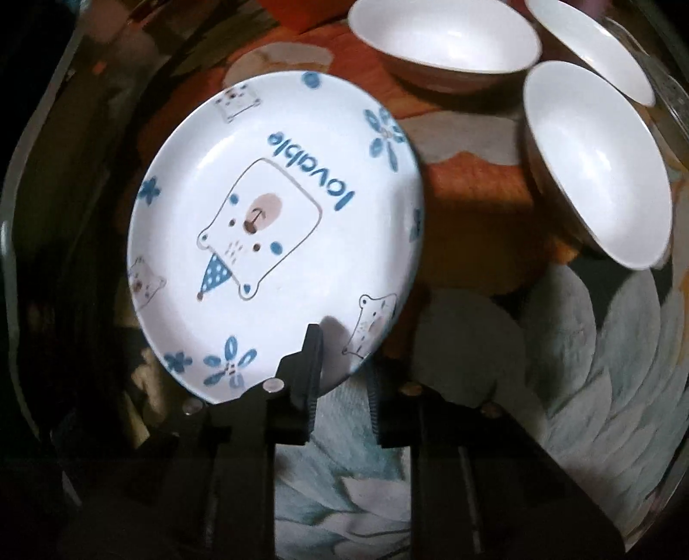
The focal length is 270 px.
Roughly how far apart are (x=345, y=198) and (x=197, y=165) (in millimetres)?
110

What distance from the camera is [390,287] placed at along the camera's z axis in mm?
101

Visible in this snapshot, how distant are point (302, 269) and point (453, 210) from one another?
0.281 ft

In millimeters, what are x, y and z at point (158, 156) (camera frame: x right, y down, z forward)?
(-124, -80, 136)

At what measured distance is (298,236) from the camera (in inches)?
5.48

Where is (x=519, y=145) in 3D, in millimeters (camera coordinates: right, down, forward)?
(107, -77, 118)

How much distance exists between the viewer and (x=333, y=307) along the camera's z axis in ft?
0.420

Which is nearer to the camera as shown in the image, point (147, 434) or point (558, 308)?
point (558, 308)

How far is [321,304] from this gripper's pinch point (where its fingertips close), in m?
0.024

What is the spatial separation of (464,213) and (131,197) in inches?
11.32

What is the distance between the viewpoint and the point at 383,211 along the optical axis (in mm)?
116

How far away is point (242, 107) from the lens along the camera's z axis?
0.135m

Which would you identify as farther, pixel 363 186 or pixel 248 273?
pixel 248 273

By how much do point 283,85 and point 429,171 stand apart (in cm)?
9.8

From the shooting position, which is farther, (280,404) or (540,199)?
(540,199)

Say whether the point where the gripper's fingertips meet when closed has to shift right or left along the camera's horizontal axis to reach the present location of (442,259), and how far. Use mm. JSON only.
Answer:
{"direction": "right", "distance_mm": 51}

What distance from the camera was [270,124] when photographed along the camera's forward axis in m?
0.141

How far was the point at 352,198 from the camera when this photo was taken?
12.8cm

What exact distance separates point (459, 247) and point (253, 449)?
4.91 inches

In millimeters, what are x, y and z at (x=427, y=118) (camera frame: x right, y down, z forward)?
(52, -94, 133)

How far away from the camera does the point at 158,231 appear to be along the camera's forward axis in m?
0.154

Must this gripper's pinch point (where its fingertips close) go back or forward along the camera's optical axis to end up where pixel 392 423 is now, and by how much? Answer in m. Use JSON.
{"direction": "back", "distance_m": 0.063}

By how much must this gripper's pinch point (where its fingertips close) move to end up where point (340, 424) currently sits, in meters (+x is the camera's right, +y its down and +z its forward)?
(-0.001, 0.051, 0.007)

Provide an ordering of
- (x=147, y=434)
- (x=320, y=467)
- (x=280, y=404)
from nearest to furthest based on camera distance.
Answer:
(x=280, y=404), (x=320, y=467), (x=147, y=434)

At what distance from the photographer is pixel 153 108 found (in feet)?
0.671

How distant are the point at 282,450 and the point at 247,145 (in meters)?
0.200

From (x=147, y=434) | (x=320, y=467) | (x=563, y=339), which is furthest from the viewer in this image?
(x=147, y=434)
